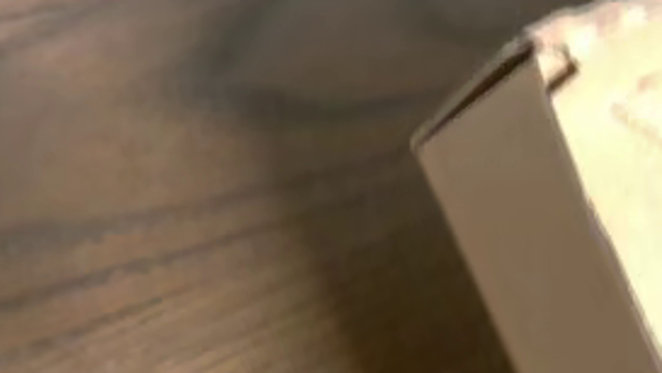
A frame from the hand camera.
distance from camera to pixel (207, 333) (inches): 9
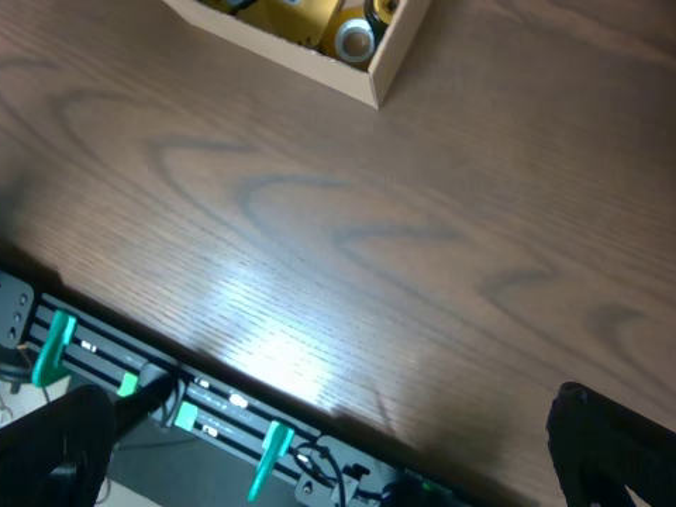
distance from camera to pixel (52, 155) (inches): 17
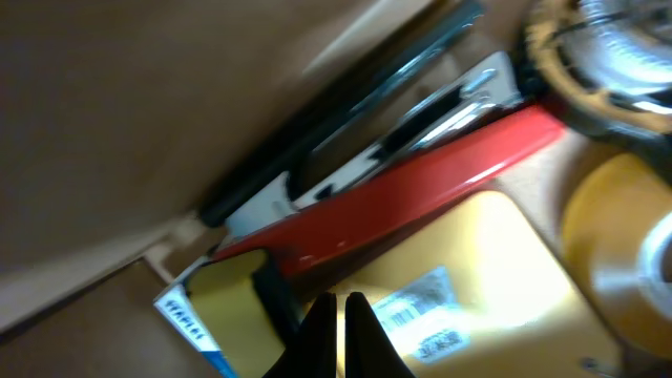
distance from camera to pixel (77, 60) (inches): 5
